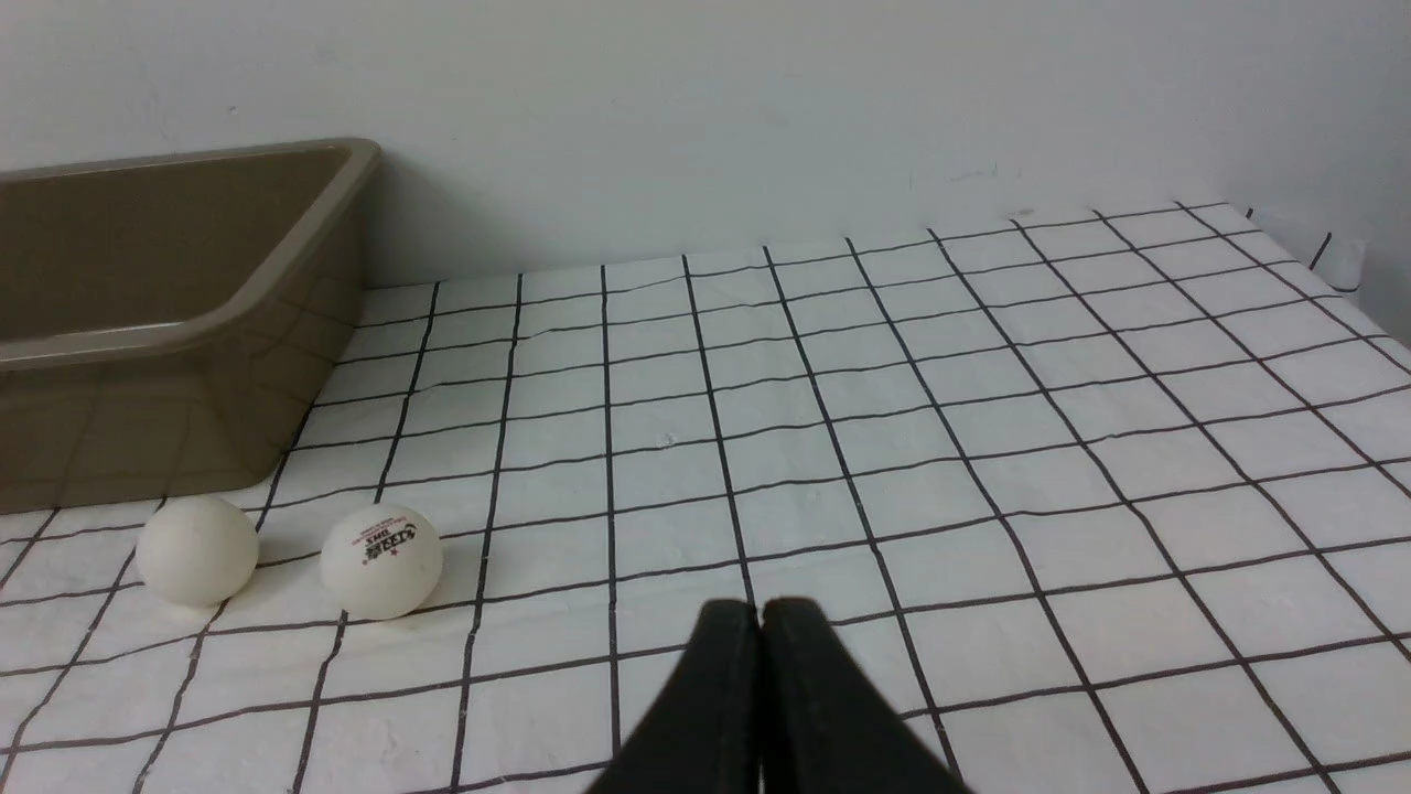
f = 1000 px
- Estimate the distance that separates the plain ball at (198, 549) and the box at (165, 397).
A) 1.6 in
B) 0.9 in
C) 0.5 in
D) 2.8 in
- D
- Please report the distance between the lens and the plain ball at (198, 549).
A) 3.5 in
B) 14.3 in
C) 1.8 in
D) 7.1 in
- B
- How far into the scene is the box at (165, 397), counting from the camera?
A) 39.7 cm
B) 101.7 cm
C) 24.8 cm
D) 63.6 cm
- A
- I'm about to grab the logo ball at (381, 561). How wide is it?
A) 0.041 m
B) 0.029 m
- A
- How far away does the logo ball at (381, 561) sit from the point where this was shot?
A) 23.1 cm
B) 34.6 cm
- B
